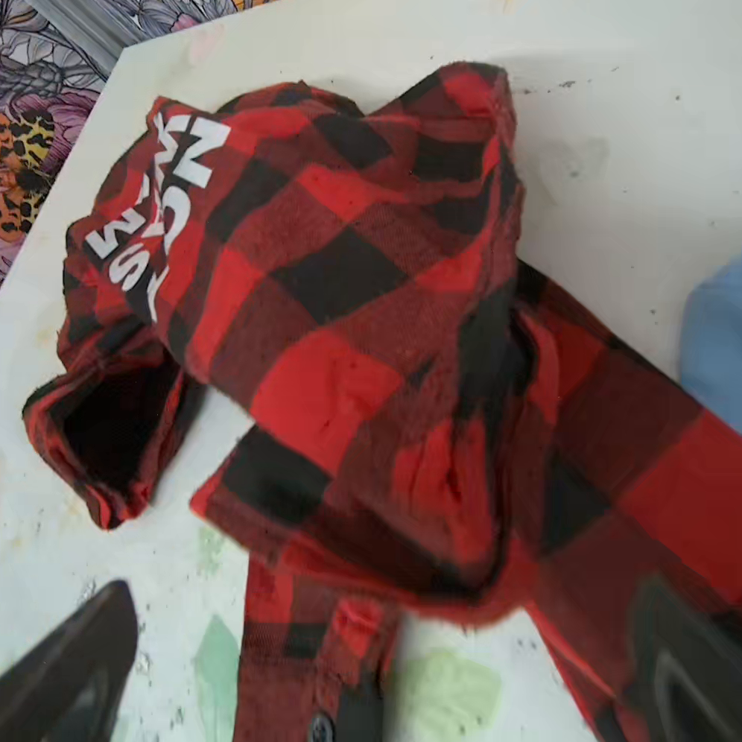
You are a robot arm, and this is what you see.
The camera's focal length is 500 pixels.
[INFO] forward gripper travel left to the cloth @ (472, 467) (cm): 4.1
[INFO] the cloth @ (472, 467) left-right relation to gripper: right
